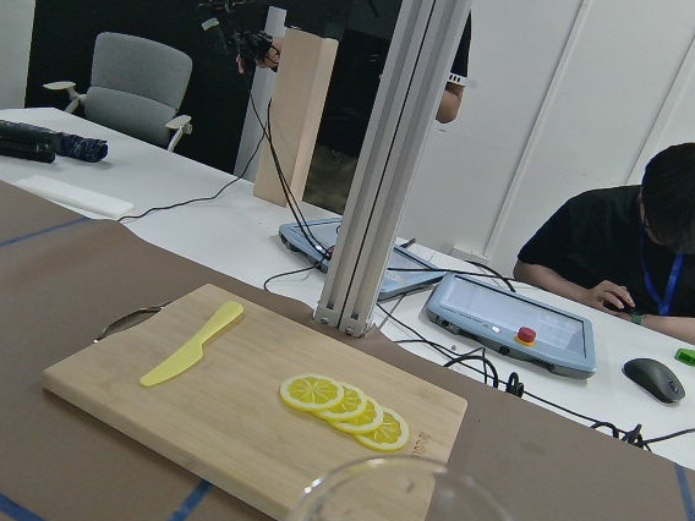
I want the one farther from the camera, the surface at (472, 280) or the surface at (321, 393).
The surface at (472, 280) is deeper.
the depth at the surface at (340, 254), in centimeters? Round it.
Maybe 64 centimeters.
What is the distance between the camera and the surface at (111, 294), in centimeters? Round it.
Somewhere near 64 centimeters.
